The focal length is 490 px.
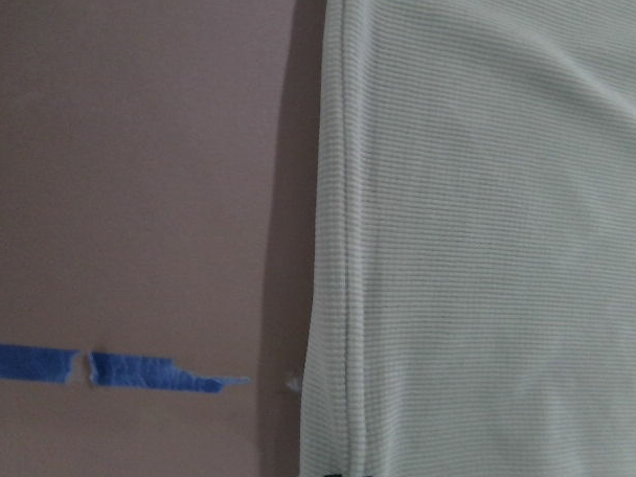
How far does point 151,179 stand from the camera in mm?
155

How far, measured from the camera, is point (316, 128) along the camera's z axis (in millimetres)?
172

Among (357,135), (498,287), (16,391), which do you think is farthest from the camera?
(498,287)

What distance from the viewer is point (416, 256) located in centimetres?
18.4

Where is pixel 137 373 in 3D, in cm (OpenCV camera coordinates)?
(-5.7, 4.3, 15.3)

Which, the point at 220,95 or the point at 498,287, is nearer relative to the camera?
the point at 220,95

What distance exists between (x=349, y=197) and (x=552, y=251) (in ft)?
0.32

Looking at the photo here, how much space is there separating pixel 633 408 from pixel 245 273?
18.5 centimetres

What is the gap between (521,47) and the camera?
0.20 meters

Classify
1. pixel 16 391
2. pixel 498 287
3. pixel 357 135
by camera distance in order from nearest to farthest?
pixel 16 391 < pixel 357 135 < pixel 498 287

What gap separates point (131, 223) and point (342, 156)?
7.3 centimetres

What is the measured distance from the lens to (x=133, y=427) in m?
0.15

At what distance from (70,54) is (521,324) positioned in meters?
0.19

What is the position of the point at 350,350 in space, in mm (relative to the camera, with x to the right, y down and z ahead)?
(11, 36, 156)

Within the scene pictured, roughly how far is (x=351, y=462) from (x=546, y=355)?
102 mm

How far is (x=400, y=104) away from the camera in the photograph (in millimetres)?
181

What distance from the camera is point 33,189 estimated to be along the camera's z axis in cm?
14.4

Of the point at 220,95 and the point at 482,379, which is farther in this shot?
the point at 482,379

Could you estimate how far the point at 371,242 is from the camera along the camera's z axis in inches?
7.00

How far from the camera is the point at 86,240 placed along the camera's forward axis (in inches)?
5.85

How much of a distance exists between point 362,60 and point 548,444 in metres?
0.17

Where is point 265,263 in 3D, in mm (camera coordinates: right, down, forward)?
(-18, 8, 166)

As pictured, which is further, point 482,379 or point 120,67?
point 482,379
